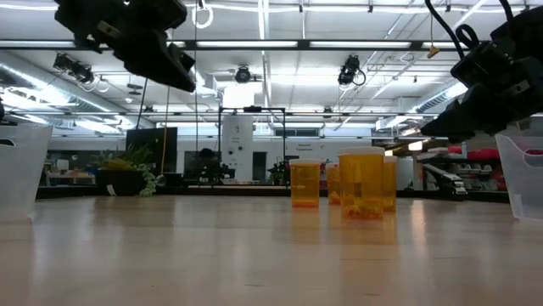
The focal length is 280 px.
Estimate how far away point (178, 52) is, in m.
0.38
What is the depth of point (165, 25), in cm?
37.9
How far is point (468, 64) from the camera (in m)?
0.38
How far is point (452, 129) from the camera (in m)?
0.36
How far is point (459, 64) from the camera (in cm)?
41.0
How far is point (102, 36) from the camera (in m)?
0.31
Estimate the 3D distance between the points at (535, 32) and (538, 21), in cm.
1.4
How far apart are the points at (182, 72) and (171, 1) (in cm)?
9.2
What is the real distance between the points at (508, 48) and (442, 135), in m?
0.13
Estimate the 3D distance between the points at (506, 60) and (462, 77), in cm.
5.6
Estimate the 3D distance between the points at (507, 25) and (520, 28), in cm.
1.6
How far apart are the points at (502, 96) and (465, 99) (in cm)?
3.9
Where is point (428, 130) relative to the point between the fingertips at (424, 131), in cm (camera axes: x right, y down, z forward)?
-0.2, 0.0, -1.1
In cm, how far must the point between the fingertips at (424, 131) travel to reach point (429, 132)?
1.2
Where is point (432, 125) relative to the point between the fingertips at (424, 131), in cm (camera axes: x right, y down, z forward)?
0.3, -0.7, -1.3
